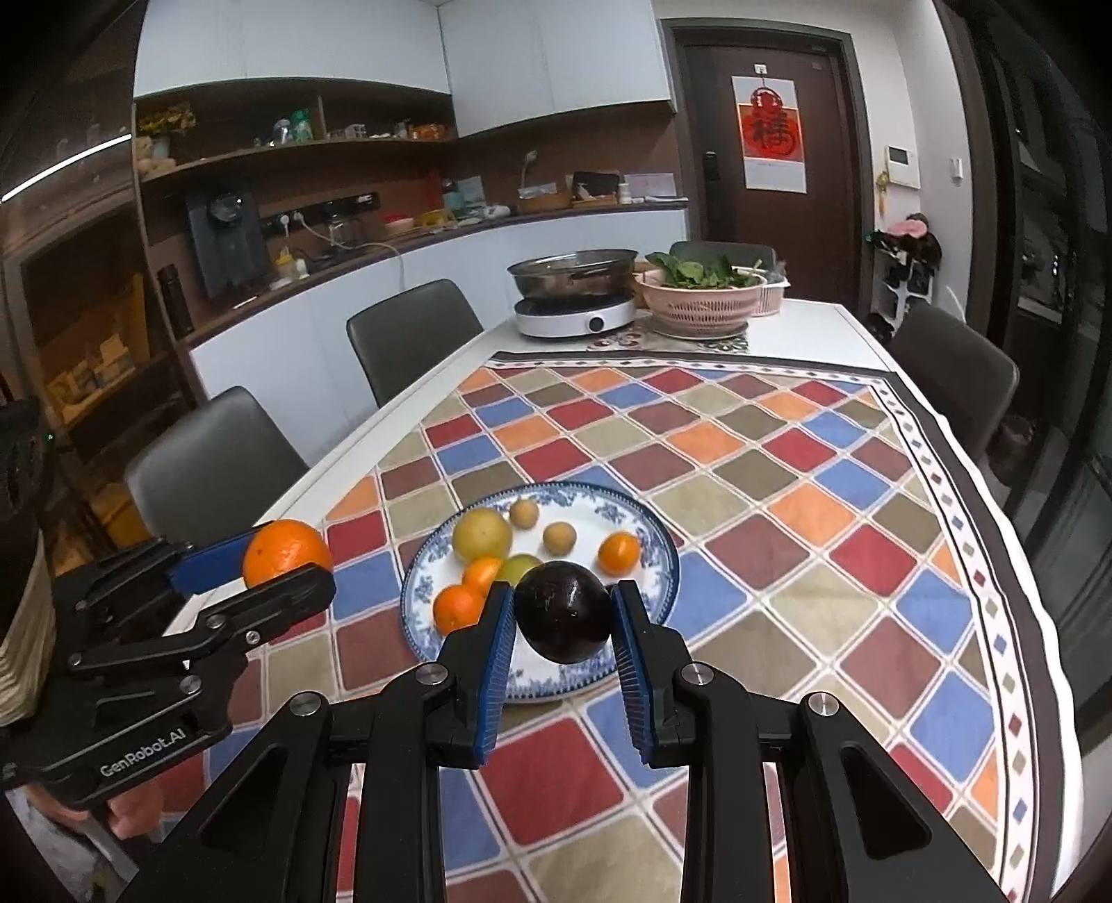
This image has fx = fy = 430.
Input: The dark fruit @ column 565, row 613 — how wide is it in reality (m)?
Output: That'd be about 0.029 m.
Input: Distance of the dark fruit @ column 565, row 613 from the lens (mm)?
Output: 107 mm, roughly.
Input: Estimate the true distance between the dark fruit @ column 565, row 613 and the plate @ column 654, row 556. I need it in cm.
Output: roughly 22.7 cm
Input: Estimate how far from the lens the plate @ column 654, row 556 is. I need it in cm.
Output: Its depth is about 32.1 cm.
